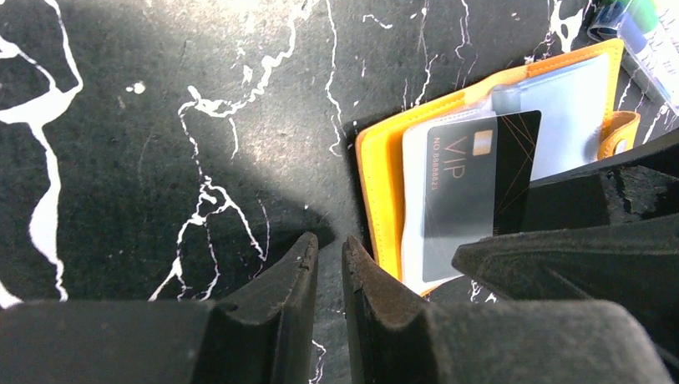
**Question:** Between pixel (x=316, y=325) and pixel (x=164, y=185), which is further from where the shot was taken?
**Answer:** Pixel (x=316, y=325)

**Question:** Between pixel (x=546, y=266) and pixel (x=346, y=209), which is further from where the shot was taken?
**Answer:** Pixel (x=346, y=209)

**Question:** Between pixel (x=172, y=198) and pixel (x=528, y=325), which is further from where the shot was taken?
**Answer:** Pixel (x=172, y=198)

